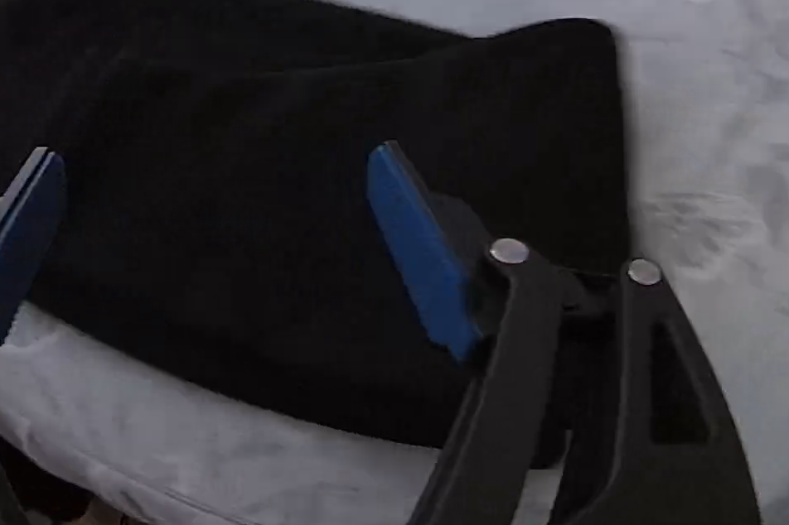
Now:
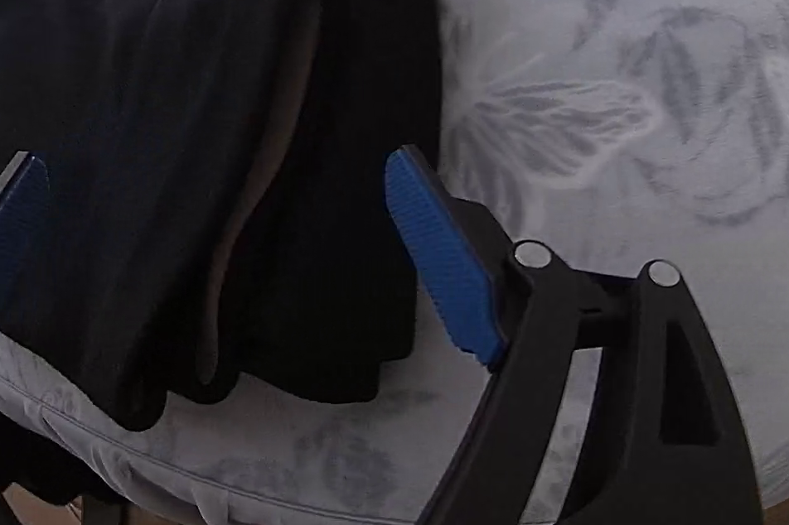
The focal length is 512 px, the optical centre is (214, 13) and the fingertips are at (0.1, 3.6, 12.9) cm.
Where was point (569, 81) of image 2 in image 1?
[707, 192]
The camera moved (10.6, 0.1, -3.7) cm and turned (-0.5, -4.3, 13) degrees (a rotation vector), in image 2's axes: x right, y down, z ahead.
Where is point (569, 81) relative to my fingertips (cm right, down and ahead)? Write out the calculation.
Same point in image 1: (707, 192)
Lens distortion: too large to triangulate
Depth ~ 15.0 cm
Right of the camera ~ 12.8 cm
Down from the camera ~ 2.4 cm
From the fingertips = (right, down, depth) - fingertips = (12.8, 2.4, 15.0) - (0.1, 3.6, 12.9) = (12.7, -1.2, 2.1) cm
Between the fingers? no
